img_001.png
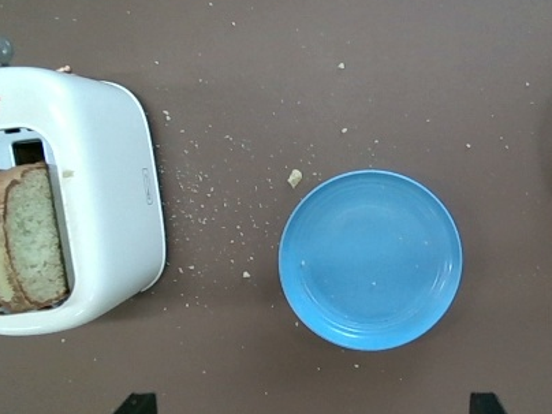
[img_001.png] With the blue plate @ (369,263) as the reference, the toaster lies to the left in the picture.
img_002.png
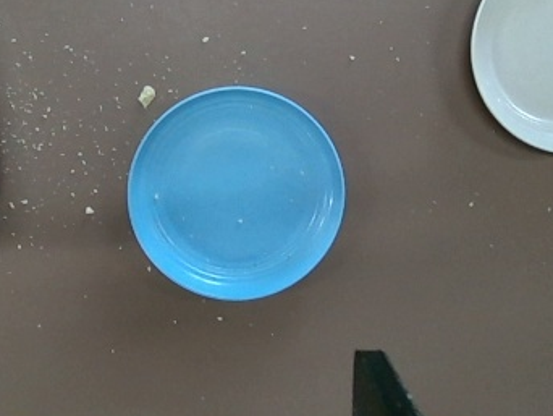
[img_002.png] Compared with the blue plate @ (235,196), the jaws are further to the left in the image.
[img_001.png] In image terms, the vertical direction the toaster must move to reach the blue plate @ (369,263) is down.
